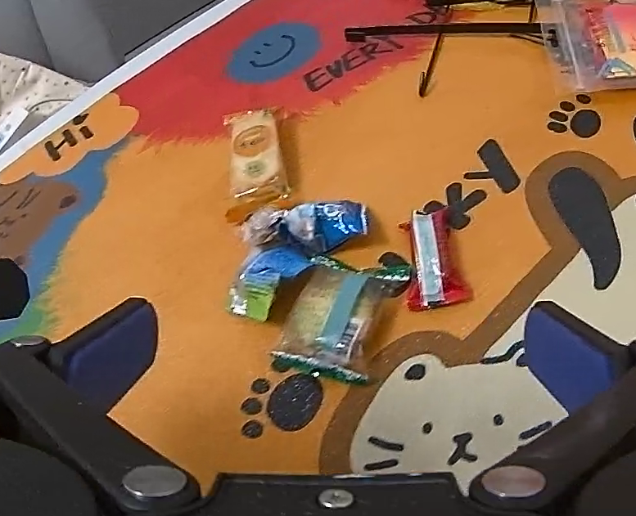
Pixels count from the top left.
Looking through the camera, the point at (475,213) is about 15.4 in away.
Looking through the camera, the point at (367,119) is about 18.4 in away.
Looking through the camera, the point at (35,134) is about 23.3 in away.
Looking through the camera, the point at (379,10) is about 21.7 in away.
Looking through the camera, the point at (178,210) is about 18.3 in away.
Looking through the camera, the point at (37,96) is about 39.0 in away.
